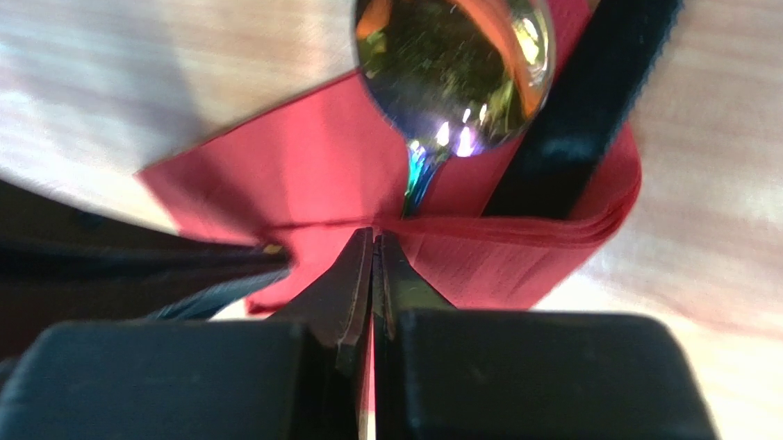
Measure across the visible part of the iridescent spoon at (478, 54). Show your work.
True size ≈ 4.2 cm
Edge pixels: (367, 88), (552, 32)
Size in the image = sqrt((552 - 367)^2 + (88 - 32)^2) = 193 px
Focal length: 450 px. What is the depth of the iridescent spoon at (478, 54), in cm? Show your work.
Distance = focal length * true size / size in the image = 450 * 4.2 / 193 = 9.8 cm
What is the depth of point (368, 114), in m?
0.13
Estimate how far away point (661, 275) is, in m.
0.12
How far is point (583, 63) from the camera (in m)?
0.09
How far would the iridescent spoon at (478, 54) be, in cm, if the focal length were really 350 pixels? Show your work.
Distance = focal length * true size / size in the image = 350 * 4.2 / 193 = 7.6 cm
